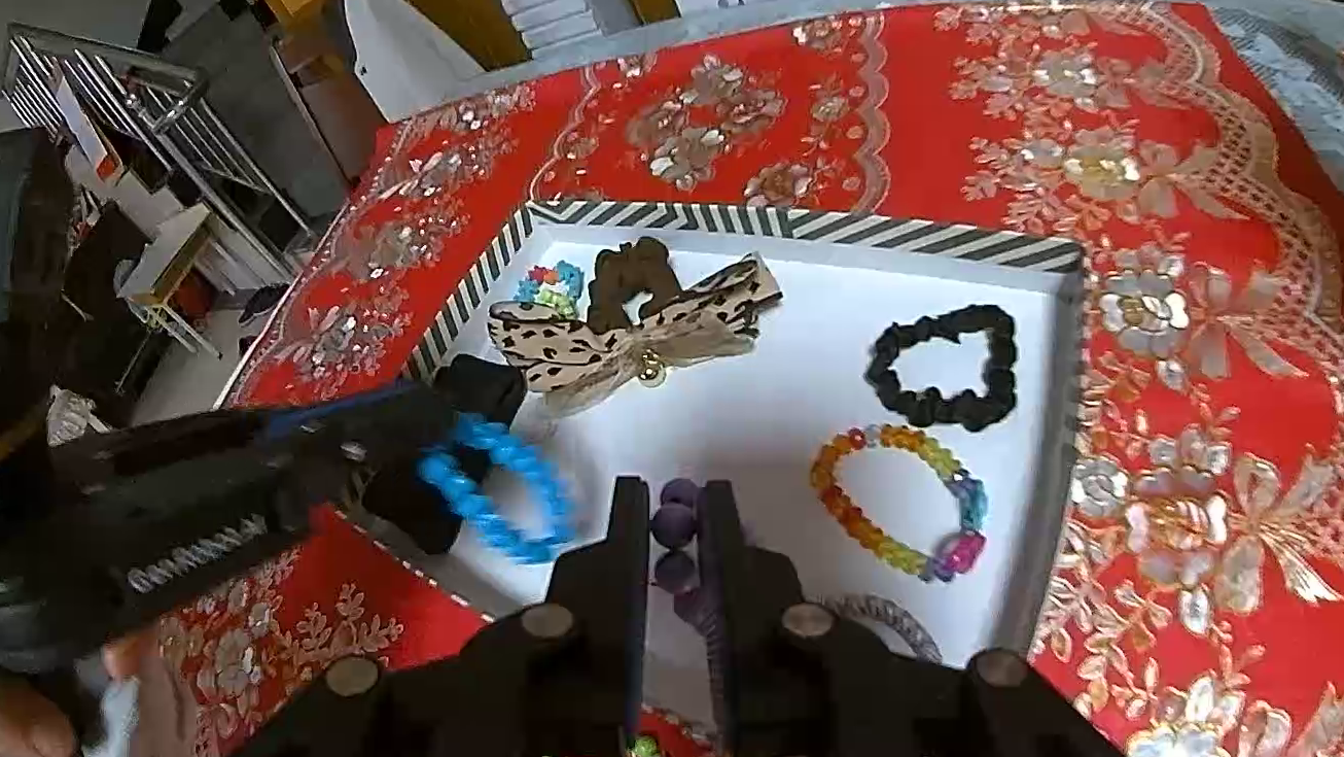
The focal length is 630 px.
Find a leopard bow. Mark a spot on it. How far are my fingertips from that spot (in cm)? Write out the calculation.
Where the fingertips would meet: at (667, 509), depth ≈ 12.9 cm
Leopard bow: at (567, 362), depth ≈ 31.6 cm
Ahead = object depth − fingertip depth = 31.6 − 12.9 = 18.7 cm
Right of the fingertips ≈ -4.9 cm
Down from the fingertips ≈ -2.3 cm
Straight-line distance = √(ahead² + right² + down²) = √(18.7² + (-4.9)² + (-2.3)²) = 19.5 cm
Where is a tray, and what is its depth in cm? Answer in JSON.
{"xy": [750, 418], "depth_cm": 28.2}
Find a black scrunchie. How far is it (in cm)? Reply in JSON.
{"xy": [974, 409], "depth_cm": 23.4}
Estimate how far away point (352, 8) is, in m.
1.01
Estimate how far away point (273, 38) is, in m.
1.18
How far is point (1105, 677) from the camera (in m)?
0.16
